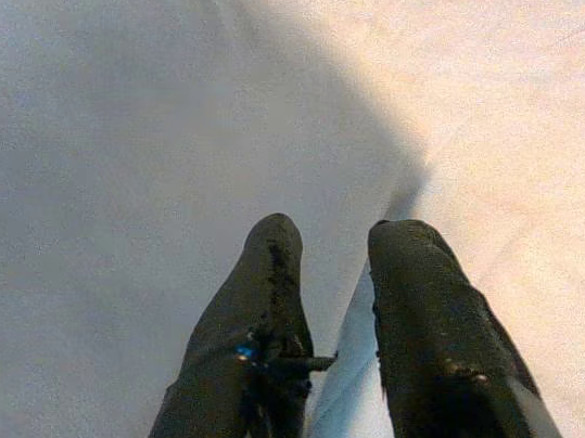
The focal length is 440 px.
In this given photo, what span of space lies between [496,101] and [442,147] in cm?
6.9

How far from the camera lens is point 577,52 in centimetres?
36.5

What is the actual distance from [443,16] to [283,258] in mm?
535

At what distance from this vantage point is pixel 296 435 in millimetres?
77

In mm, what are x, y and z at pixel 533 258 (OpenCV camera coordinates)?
(141, 23, 254)

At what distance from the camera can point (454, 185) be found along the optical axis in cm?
31.6

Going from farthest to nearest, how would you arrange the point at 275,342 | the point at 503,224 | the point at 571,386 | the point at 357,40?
the point at 357,40 > the point at 503,224 > the point at 571,386 > the point at 275,342

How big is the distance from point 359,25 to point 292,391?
2.027 ft

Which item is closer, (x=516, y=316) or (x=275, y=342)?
(x=275, y=342)

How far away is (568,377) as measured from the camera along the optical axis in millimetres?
207

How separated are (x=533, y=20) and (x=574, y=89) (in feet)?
0.454

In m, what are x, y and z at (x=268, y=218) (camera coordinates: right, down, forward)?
(-0.006, 0.000, 0.105)

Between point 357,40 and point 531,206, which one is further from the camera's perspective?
point 357,40

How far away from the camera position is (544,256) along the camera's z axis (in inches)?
9.91

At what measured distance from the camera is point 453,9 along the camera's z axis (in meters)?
0.519

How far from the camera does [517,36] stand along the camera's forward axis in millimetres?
420

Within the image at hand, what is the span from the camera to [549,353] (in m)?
0.217

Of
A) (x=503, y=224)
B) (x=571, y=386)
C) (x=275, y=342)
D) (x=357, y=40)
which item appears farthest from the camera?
(x=357, y=40)

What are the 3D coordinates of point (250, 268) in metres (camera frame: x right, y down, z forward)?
(-0.007, 0.009, 0.078)

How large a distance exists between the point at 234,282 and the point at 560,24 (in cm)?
46.7

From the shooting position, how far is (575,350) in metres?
0.213

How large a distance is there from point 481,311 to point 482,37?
46.4cm

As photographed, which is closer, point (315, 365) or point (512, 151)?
point (315, 365)
